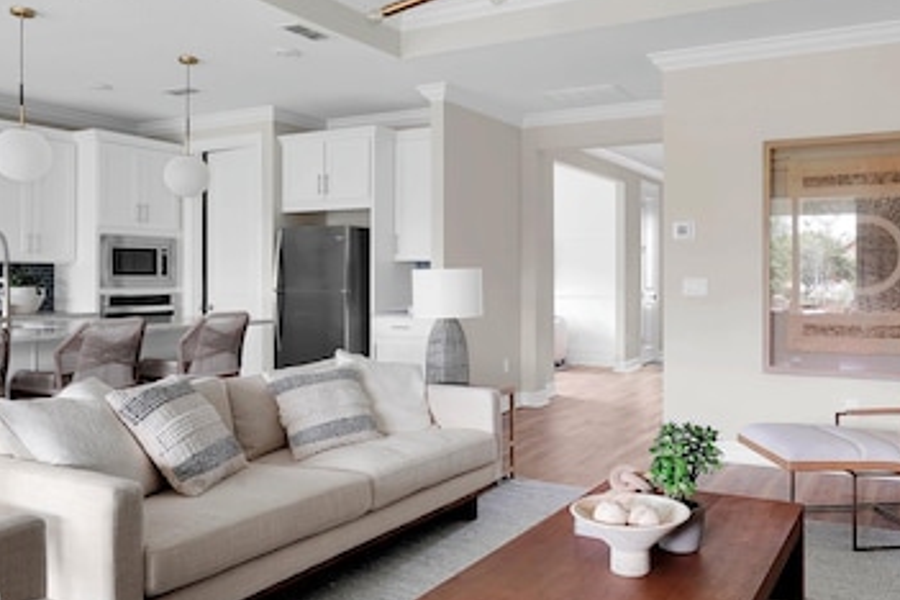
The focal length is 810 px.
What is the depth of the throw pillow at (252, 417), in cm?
335.4
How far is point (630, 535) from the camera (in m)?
2.121
